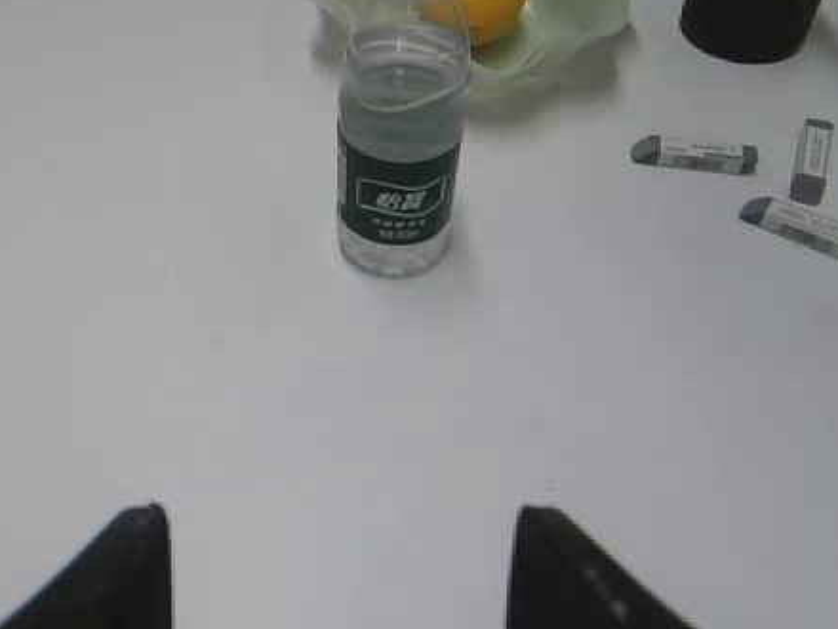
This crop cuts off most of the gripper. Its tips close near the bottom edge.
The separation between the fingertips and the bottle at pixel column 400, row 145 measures 31.9 cm.
